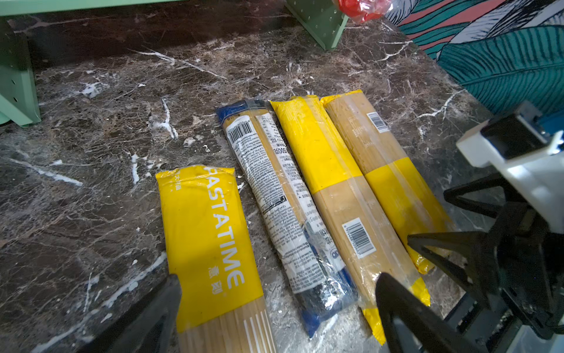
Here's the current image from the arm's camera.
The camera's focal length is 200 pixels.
<question>What advance is still needed to bring the fingertips level with the Pastime pack near 207,232 in centimeters?</question>
<answer>9.4 cm</answer>
<question>Give the horizontal offset in the image from the fingertips to the Pastime pack near 207,232. (Unit: centimeters)</question>
<answer>left: 6.8 cm</answer>
<question>Work out how far left or right the yellow pack near 330,171 is from the claw. (Unit: centimeters)</question>
<answer>right: 7.4 cm</answer>
<question>Which is the closer one to the gripper tips, the blue-ended pack near 275,195 or the outermost pack near 393,177?</question>
<answer>the blue-ended pack</answer>
<question>How far past the fingertips, in the pointing direction, is the yellow pack near 330,171 in centimeters?</question>
<answer>17.5 cm</answer>
